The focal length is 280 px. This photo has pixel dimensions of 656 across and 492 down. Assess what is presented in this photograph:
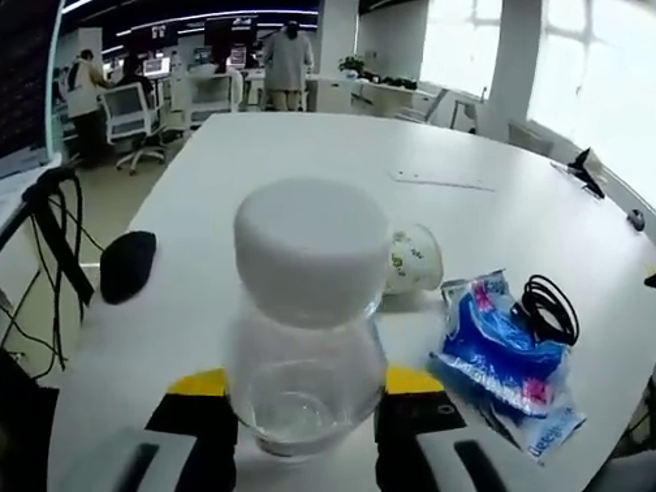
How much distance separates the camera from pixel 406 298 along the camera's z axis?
275mm

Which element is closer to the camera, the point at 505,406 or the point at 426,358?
the point at 505,406

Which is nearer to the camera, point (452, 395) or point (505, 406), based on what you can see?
point (505, 406)

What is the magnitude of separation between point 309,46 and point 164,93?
2024 mm

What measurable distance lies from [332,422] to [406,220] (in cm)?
35.8

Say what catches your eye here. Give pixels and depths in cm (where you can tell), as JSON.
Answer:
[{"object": "coiled black cable", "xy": [549, 307]}, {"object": "small white paper cup", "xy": [414, 259], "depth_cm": 24.2}, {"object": "white table", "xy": [311, 165], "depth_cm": 51.7}, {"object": "white screw cap", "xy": [310, 315]}, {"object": "blue printed plastic packet", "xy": [500, 357], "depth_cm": 18.8}]

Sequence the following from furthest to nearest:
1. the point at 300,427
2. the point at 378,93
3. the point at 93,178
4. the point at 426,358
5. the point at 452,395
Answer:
1. the point at 378,93
2. the point at 93,178
3. the point at 426,358
4. the point at 452,395
5. the point at 300,427

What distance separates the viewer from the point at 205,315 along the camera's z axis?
230 millimetres

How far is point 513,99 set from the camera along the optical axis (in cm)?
225.7

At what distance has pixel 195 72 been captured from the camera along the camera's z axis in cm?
184.8

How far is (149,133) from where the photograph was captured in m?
2.010

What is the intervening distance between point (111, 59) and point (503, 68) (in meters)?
5.401

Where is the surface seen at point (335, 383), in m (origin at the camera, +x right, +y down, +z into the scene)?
(0.003, 0.039, 0.071)

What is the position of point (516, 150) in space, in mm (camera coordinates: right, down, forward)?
(971, -484, 1101)

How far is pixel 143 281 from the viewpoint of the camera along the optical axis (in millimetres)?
242

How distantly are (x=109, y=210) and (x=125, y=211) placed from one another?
0.187m

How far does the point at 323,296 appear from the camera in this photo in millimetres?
53

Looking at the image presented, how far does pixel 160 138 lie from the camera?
8.076ft
